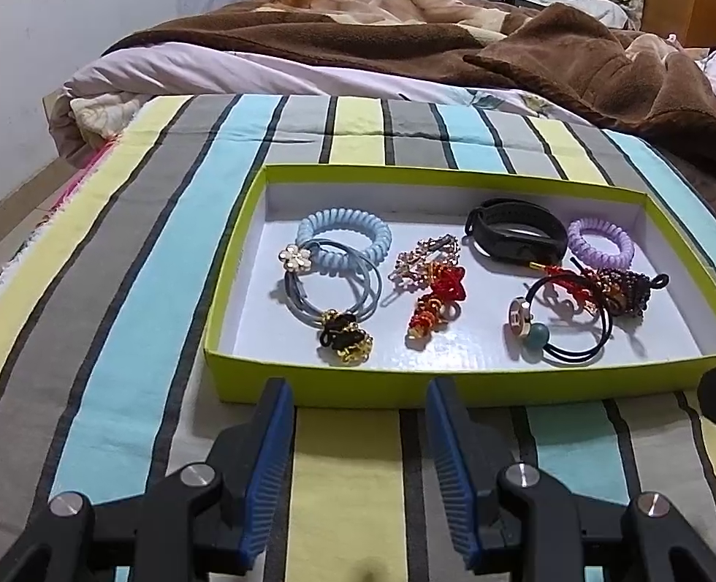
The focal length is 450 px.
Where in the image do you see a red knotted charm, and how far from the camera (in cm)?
[437, 297], 22.2 cm

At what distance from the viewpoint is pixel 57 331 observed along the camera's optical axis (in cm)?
20.4

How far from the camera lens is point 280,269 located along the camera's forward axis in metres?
0.248

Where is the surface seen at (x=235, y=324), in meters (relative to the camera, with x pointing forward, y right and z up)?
(0.211, -0.059, -0.016)

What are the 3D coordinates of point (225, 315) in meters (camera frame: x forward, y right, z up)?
(0.197, -0.060, -0.011)

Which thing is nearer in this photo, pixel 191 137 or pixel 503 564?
pixel 503 564

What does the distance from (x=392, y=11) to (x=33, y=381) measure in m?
1.183

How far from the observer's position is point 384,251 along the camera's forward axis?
25.4cm

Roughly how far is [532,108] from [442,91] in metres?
0.136

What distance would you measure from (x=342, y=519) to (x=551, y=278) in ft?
0.545

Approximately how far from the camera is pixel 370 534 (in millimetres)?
151

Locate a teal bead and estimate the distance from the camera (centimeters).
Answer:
(537, 336), 20.9 centimeters

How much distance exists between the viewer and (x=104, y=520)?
0.067 meters

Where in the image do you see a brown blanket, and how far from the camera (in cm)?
(583, 78), 61.5 cm

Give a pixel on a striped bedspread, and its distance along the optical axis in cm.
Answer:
(130, 297), 22.7 cm

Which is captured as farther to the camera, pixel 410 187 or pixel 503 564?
pixel 410 187

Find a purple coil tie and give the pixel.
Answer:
[600,240]

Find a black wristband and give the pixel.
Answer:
(516, 232)

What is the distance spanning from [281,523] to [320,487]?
0.022 meters

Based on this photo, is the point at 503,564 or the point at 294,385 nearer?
the point at 503,564

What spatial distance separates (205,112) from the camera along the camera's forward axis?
0.402m

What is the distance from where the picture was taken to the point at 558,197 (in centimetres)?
28.5

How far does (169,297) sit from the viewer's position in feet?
0.756
